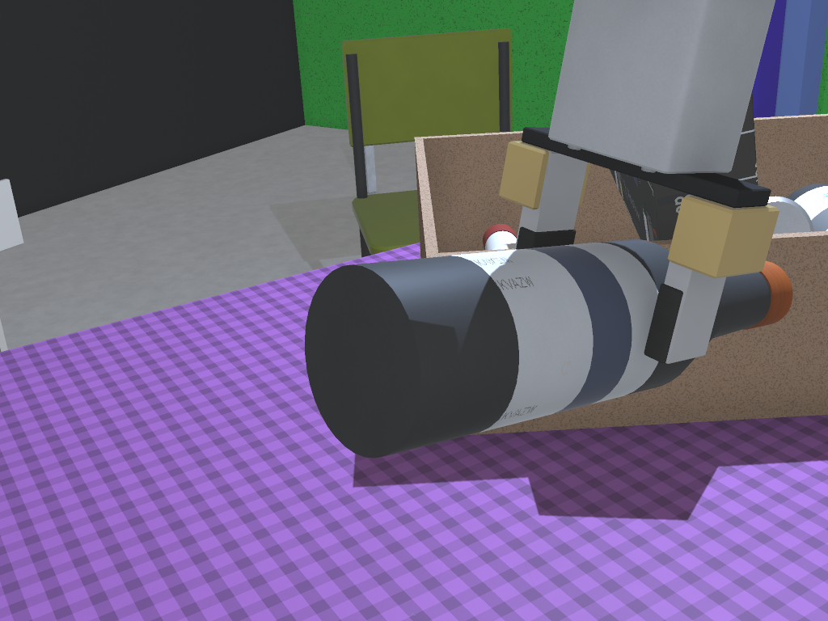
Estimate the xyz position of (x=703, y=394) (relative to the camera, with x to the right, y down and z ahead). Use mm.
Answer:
(180, 52, 587)

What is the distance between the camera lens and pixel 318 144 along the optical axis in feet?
16.233

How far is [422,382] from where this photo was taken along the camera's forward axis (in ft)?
0.886

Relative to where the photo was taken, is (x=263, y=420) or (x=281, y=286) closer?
(x=263, y=420)

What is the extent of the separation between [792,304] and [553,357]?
1.040ft

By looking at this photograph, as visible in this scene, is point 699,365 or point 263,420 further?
point 263,420

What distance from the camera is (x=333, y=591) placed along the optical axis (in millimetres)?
467

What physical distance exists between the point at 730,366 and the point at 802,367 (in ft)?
0.146

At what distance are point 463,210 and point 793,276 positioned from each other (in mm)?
344

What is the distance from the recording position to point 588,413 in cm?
59.1

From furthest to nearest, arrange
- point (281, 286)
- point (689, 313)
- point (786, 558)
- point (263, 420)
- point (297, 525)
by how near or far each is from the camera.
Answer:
point (281, 286), point (263, 420), point (297, 525), point (786, 558), point (689, 313)

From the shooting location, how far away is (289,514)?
1.731ft

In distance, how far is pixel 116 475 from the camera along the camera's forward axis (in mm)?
574

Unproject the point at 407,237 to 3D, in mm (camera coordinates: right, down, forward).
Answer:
(-15, -165, 2132)

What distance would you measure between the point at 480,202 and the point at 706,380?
1.034 ft

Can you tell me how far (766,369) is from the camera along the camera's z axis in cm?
58.1

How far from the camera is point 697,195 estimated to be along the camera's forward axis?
12.40 inches

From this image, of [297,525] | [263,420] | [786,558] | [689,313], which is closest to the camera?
[689,313]

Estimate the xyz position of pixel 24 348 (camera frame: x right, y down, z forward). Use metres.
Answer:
(-0.308, 0.030, 0.750)

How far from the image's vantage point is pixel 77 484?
566 mm

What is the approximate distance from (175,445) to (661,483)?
29.9 centimetres

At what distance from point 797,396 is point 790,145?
320 mm
